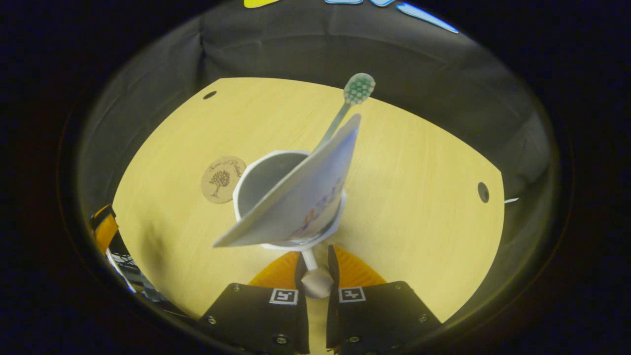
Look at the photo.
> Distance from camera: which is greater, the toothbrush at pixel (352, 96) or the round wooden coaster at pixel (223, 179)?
The round wooden coaster, by depth.
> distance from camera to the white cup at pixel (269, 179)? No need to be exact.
Close to 13 centimeters.
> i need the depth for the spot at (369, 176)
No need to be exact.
I'd say 25 centimeters.
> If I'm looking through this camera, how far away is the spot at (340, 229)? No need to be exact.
About 21 centimeters from the camera.
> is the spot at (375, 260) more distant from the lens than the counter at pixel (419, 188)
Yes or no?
no
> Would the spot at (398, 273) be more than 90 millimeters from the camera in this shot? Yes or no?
yes
